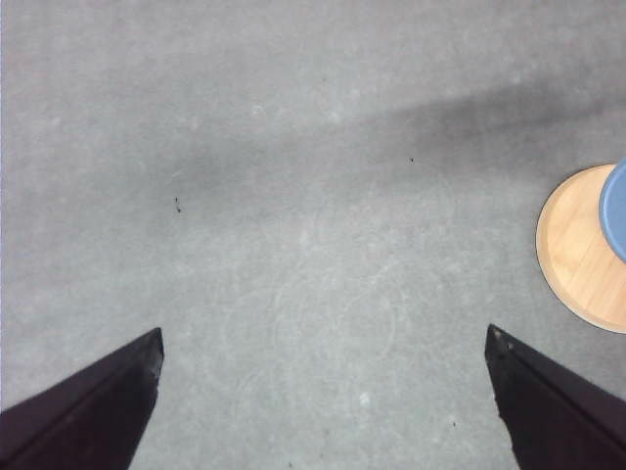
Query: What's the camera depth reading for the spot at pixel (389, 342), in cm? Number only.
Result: 40.8
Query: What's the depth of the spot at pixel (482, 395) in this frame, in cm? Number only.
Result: 39.4
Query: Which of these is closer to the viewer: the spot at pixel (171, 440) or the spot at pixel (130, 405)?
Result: spot at pixel (130, 405)
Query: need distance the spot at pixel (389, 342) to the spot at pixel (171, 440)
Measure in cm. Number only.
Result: 21.7
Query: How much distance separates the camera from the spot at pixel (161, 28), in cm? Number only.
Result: 48.6
